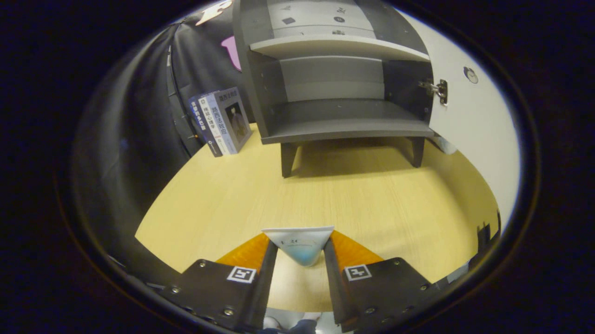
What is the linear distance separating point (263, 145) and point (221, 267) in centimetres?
46.8

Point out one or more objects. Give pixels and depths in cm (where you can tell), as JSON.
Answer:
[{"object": "wooden table", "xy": [232, 199], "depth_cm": 32.1}, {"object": "metal hinge", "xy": [437, 89]}, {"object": "small white packet", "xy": [300, 246], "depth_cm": 11.8}, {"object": "grey cabinet", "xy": [334, 116], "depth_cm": 29.5}]

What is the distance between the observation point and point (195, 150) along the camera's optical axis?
76.3 cm

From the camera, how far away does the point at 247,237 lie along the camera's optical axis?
0.790ft

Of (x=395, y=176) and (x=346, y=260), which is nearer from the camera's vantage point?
(x=346, y=260)

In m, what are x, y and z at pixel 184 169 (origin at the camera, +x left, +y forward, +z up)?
(0.470, 0.484, 0.019)

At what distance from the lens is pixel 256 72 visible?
0.191m

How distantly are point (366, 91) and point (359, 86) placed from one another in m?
0.034

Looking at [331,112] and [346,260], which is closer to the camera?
[346,260]

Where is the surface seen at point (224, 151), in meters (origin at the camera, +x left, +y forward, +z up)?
(0.269, 0.485, 0.086)

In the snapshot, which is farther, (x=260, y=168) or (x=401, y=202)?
(x=260, y=168)

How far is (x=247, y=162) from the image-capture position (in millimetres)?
434

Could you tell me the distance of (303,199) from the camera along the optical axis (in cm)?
29.5

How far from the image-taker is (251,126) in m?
0.668

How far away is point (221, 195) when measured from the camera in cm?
33.9

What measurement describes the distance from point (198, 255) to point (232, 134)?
0.418 metres

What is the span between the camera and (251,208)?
29.6 centimetres

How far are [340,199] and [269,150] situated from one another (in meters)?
0.286
